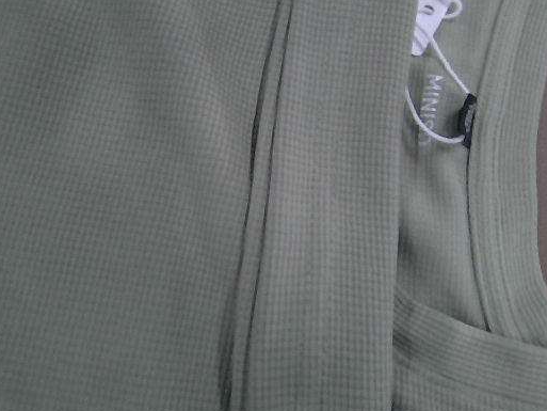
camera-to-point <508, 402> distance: 157 mm.
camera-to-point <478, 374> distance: 160 mm.
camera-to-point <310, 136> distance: 164 mm.
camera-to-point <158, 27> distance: 162 mm.
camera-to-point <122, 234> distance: 149 mm.
